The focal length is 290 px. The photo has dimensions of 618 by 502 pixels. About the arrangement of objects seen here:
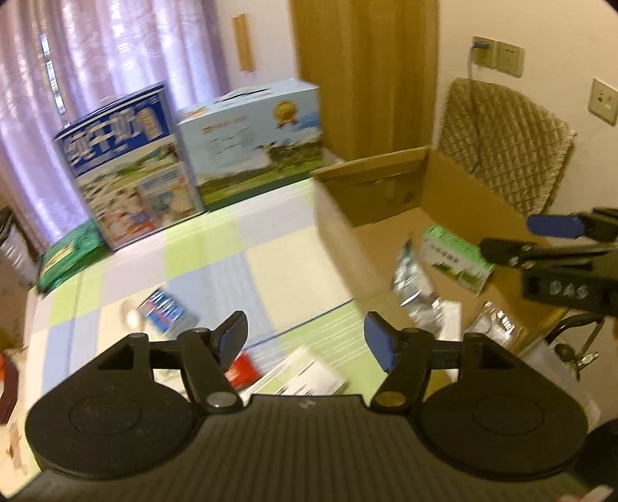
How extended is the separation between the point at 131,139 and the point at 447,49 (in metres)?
0.907

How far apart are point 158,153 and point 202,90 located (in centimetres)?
95.9

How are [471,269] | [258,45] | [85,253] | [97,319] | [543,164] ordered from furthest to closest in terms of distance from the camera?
[258,45], [543,164], [85,253], [97,319], [471,269]

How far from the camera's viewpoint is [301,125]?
0.537 metres

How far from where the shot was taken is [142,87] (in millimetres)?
1037

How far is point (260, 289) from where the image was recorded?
1.395ft

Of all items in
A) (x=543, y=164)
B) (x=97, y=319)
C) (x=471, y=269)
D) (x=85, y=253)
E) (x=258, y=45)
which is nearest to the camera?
(x=471, y=269)

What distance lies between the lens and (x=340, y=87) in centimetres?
66.3

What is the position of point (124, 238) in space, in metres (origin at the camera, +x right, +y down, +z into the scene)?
(-0.378, -0.018, 0.509)

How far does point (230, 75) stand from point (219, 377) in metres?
1.371

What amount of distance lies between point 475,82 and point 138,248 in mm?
953

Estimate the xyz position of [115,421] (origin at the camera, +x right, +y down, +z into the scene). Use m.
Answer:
(-0.042, 0.038, 0.044)

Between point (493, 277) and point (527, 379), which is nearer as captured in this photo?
point (527, 379)

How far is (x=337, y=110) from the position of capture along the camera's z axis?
27.74 inches

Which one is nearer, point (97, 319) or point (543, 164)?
point (97, 319)

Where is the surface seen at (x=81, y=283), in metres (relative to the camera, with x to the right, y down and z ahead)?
(-0.465, 0.076, 0.456)

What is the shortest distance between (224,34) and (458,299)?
128.7 centimetres

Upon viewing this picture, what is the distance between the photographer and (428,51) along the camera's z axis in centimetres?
69.5

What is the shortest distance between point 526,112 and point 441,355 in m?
0.762

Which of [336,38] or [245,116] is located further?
[336,38]

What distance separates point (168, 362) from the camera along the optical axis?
84mm

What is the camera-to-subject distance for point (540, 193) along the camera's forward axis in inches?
21.48

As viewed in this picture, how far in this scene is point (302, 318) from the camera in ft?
1.256
